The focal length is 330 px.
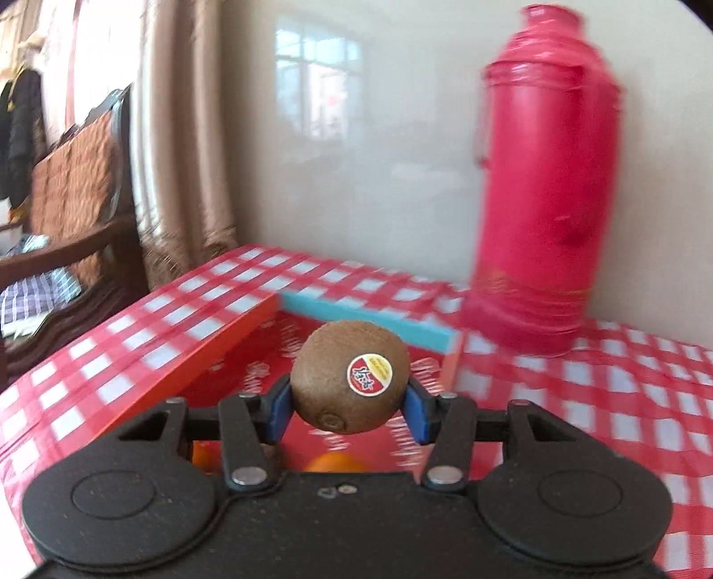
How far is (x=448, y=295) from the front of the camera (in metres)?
0.406

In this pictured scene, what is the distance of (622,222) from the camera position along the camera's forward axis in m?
0.311

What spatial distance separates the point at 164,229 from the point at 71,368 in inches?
13.19

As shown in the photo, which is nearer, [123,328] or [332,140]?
[123,328]

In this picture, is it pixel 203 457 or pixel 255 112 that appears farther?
pixel 255 112

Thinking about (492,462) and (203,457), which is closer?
(203,457)

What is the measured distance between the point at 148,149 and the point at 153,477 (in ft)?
1.989

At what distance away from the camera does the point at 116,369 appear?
10.93 inches

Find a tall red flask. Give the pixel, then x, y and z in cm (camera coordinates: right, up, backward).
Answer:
[546,196], at (16.8, 9.0, -23.4)

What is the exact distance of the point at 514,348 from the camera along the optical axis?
30.7 cm

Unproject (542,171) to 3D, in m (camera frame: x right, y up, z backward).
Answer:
(0.163, 0.110, -0.228)

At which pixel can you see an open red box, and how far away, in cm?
(232,330), 25.7 cm

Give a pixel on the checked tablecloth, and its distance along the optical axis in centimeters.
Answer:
(579,392), 25.0 centimeters

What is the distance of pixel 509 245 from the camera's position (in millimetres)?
281

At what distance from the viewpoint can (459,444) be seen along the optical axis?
0.218 feet

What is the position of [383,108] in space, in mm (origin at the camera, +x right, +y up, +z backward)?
(49, 276, -411)

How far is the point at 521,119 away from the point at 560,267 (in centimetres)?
13.6

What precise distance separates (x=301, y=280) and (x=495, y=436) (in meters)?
0.389

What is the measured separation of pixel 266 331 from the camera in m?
0.295

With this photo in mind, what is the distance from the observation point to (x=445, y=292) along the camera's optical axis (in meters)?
0.415
